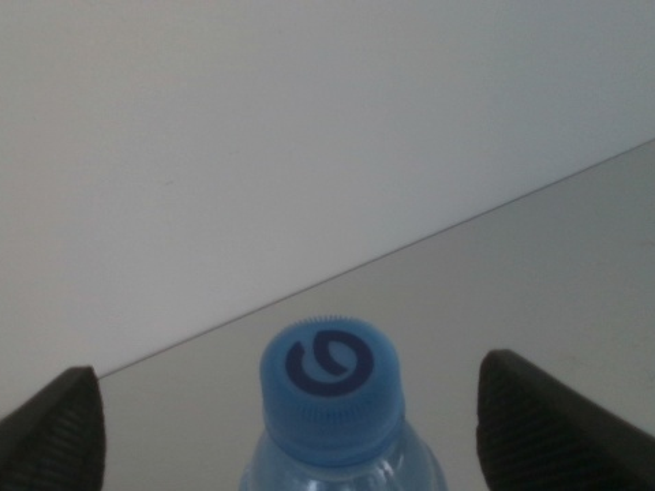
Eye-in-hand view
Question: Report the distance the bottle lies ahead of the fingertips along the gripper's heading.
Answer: 15.6 centimetres

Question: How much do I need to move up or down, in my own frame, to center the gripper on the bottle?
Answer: 14.0 centimetres down

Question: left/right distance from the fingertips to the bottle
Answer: 2.8 centimetres to the right

